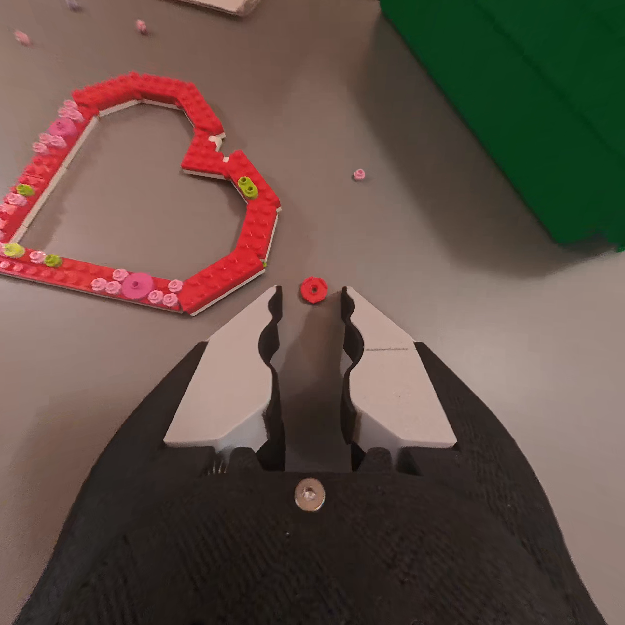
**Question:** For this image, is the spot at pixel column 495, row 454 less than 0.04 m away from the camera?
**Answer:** no

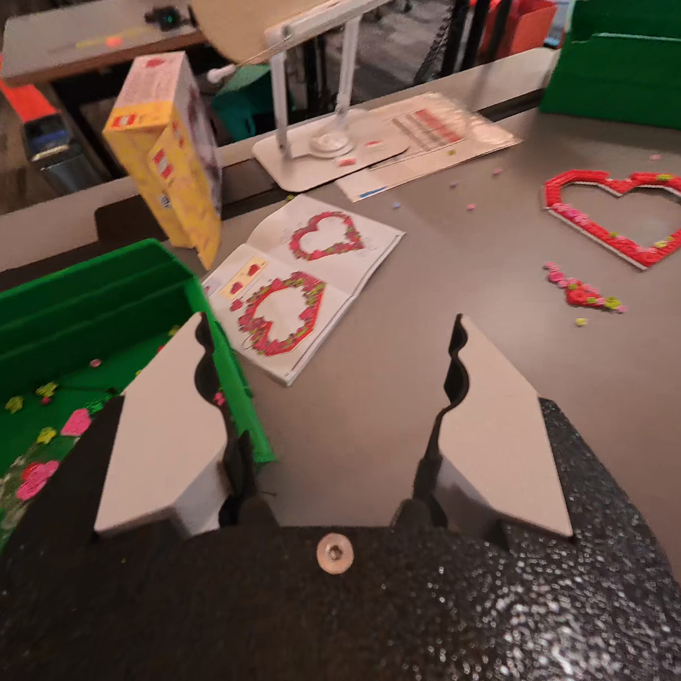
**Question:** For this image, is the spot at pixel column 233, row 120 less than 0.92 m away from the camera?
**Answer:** no

